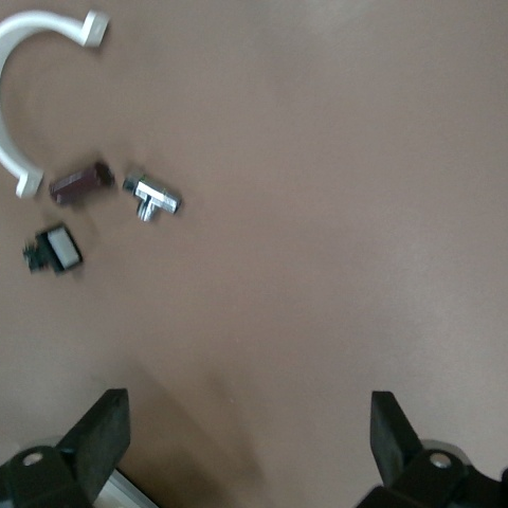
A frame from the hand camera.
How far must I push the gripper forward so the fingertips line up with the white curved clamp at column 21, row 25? 9.6 in in the pointing direction.
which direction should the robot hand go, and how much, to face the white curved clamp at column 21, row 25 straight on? Just 9.1 in left and 10.3 in up.
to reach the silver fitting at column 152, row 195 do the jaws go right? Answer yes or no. no
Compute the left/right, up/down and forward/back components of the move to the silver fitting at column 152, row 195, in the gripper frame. It's 4.5 in left, 4.1 in up and 10.2 in forward in the gripper's frame.
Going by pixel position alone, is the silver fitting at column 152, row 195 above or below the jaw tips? In the image, the silver fitting at column 152, row 195 is above the jaw tips.
